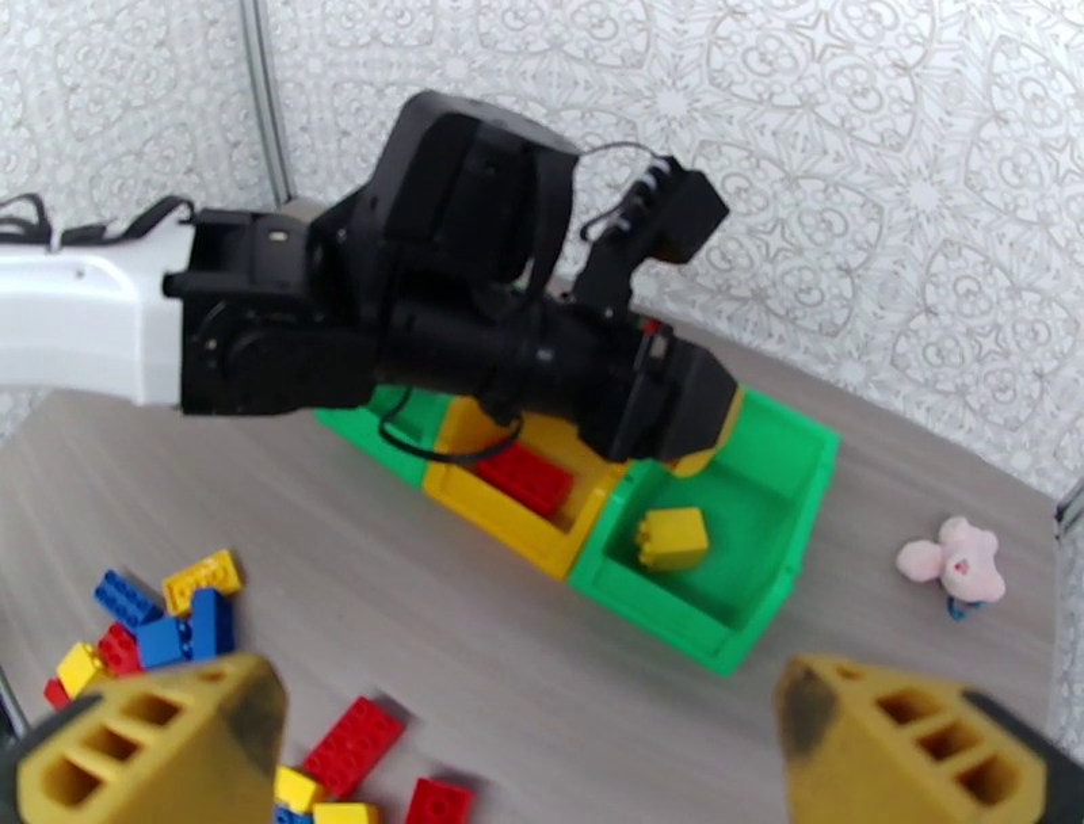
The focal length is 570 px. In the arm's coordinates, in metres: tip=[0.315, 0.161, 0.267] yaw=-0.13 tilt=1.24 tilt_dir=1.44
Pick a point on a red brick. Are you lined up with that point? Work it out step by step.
Red brick: at (526, 477)
Where the gripper would land if lowered straight down: (543, 800)
Error right in the image: about -0.011 m
Error up in the image: about 0.221 m
Image right, in the arm's axes = (cos(yaw), sin(yaw)) = (cos(-0.13), sin(-0.13)) = (0.992, -0.130)
Image up, in the arm's axes = (-sin(yaw), cos(yaw)) = (0.130, 0.992)
Move = error right * image right + error up * image up = -0.011 * (0.992, -0.130) + 0.221 * (0.130, 0.992) = (0.018, 0.221) m
Goal = tip + move = (0.315, 0.161) + (0.018, 0.221) = (0.333, 0.382) m
Length of the move = sqrt(0.018^2 + 0.221^2) = 0.222 m
Lined up (within 0.02 m)? 0.222 >= 0.02, so no
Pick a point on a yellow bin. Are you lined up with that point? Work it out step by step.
Yellow bin: at (535, 537)
Where the gripper would land if lowered straight down: (543, 800)
Error right in the image: about -0.004 m
Error up in the image: about 0.164 m
Image right, in the arm's axes = (cos(yaw), sin(yaw)) = (cos(-0.13), sin(-0.13)) = (0.992, -0.130)
Image up, in the arm's axes = (-sin(yaw), cos(yaw)) = (0.130, 0.992)
Move = error right * image right + error up * image up = -0.004 * (0.992, -0.130) + 0.164 * (0.130, 0.992) = (0.017, 0.163) m
Goal = tip + move = (0.315, 0.161) + (0.017, 0.163) = (0.332, 0.324) m
Length of the move = sqrt(0.017^2 + 0.163^2) = 0.164 m
Lined up (within 0.02 m)? 0.164 >= 0.02, so no
